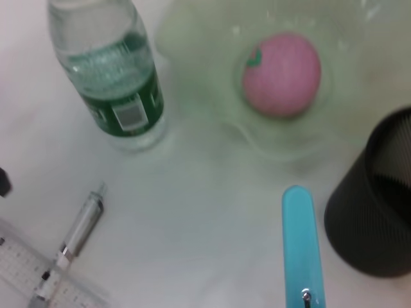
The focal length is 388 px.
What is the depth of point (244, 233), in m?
0.30
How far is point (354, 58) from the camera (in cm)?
35.7
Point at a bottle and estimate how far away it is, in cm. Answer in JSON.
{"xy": [116, 77], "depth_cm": 25.0}
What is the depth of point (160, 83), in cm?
36.8
